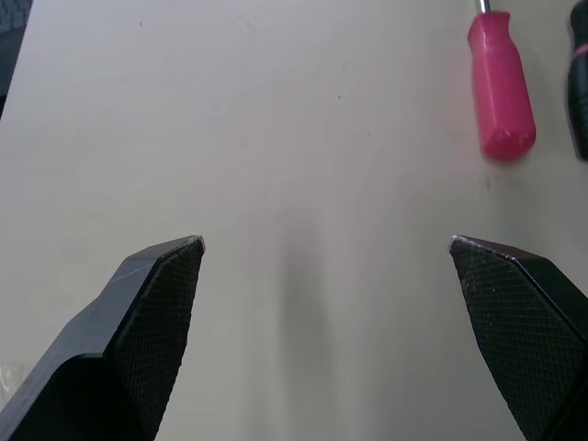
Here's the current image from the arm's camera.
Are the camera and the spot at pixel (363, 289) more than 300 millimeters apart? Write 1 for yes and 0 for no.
0

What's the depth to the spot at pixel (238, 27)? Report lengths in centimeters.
The depth is 21.7 centimeters.

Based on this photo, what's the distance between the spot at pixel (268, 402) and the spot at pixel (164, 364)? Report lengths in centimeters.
About 7.5 centimeters apart.

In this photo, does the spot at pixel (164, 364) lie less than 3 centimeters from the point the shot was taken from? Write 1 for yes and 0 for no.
0

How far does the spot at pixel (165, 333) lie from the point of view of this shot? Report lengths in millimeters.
It's 72 millimeters away.

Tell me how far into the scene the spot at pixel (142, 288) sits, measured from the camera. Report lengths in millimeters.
That's 66 millimeters.

